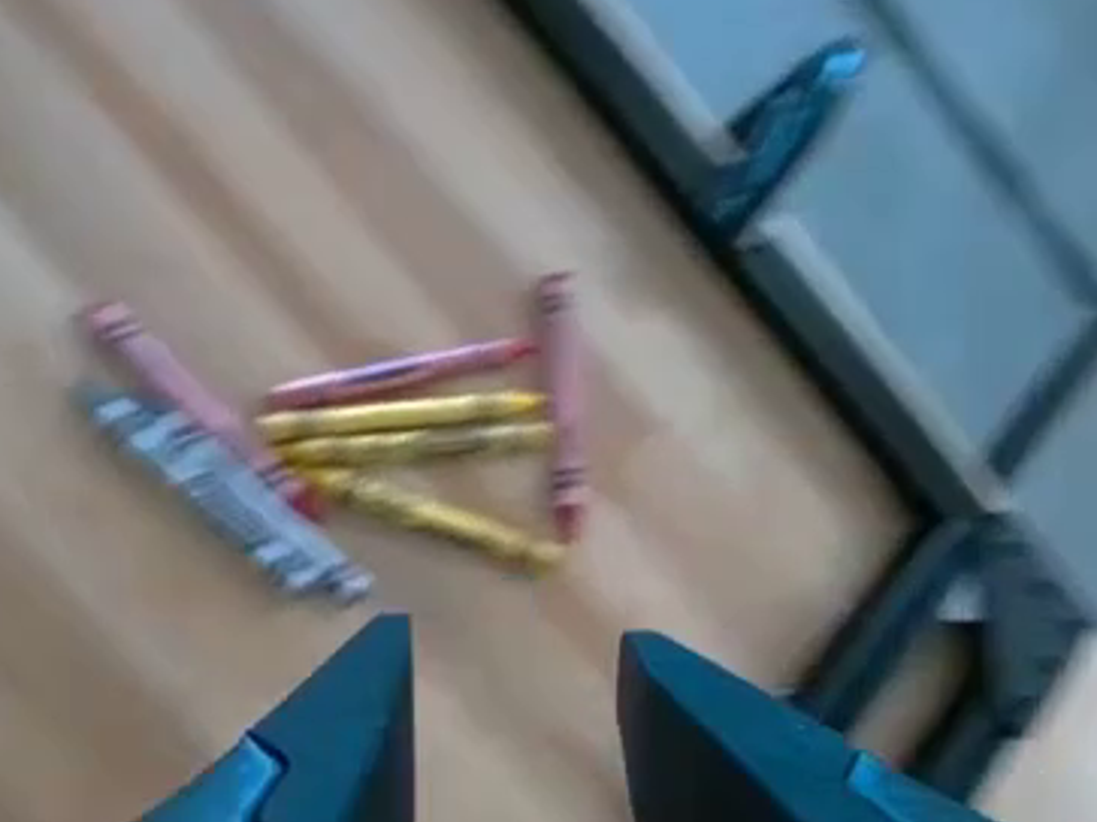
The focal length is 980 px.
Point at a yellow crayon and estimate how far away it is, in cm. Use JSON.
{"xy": [376, 497], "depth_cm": 30.3}
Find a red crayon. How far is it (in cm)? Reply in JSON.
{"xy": [113, 327], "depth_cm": 28.4}
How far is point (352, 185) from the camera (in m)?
0.32
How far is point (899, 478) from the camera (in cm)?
37.5
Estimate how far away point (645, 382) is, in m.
0.35
